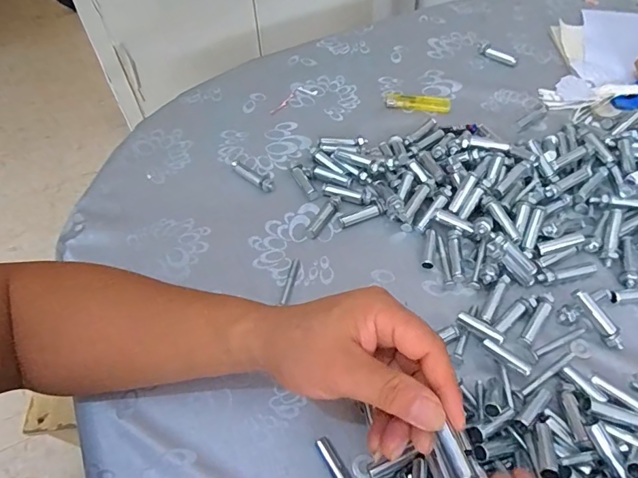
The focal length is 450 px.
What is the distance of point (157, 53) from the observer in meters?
1.074

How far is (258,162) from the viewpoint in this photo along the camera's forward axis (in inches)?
19.45

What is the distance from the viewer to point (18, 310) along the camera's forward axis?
302 mm

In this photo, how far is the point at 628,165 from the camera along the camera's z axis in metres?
0.456

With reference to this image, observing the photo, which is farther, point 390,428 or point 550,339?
point 550,339

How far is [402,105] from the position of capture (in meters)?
0.536

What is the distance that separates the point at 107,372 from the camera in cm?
31.6

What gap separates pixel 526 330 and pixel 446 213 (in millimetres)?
126

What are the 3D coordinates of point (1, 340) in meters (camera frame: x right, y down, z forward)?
(-0.212, 0.068, 0.298)

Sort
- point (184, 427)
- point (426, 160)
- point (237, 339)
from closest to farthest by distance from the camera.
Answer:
point (237, 339) → point (184, 427) → point (426, 160)

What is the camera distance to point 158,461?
32.7cm

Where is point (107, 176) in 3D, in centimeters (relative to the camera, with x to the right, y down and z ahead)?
(-23.1, -6.9, 48.6)

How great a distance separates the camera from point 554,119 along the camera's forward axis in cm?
51.9

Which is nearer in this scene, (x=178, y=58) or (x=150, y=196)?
(x=150, y=196)

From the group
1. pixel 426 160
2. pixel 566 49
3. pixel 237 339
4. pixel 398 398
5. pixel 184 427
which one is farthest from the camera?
pixel 566 49

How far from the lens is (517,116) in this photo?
524 mm

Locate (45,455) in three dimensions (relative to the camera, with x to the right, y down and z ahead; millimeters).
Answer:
(-631, 502, 1035)

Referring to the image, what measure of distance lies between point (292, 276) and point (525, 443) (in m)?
0.223

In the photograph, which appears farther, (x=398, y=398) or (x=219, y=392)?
(x=219, y=392)

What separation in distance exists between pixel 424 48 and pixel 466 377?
1.462 ft

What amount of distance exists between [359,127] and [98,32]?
799 millimetres

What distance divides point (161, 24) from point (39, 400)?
2.737 feet

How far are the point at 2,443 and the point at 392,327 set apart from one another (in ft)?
3.813
